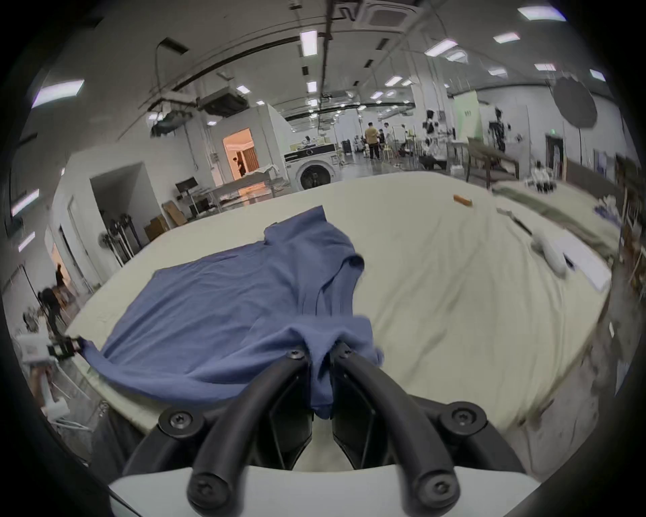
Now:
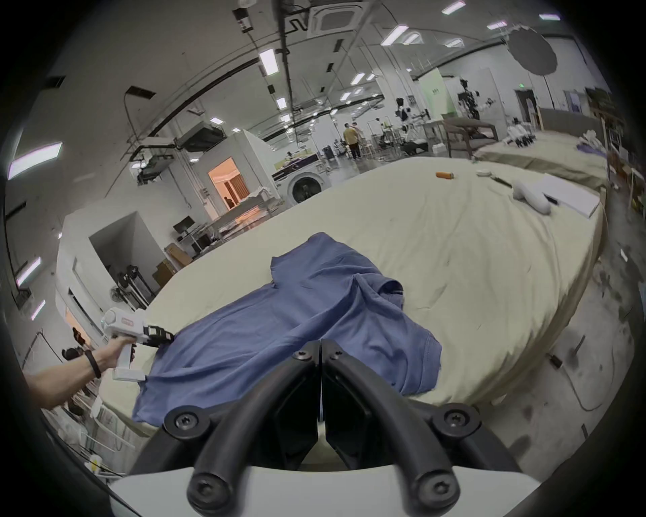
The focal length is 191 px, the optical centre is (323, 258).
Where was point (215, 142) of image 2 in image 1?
[237, 110]
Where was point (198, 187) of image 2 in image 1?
[209, 151]
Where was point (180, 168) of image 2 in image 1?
[195, 128]
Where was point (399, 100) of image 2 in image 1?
[429, 112]
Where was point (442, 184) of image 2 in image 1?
[459, 210]
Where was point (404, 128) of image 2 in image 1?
[427, 141]
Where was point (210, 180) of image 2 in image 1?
[222, 146]
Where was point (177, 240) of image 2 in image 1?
[176, 198]
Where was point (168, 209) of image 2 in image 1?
[175, 166]
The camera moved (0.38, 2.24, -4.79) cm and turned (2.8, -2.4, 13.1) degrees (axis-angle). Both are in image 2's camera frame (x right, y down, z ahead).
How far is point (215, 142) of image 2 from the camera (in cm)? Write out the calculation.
Match in image 1: (237, 110)
Lens distortion: too large to triangulate
Depth by eye ≈ 536.8 cm
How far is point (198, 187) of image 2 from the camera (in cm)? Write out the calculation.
Match in image 1: (209, 151)
Lens distortion: too large to triangulate
Depth by eye ≈ 577.5 cm
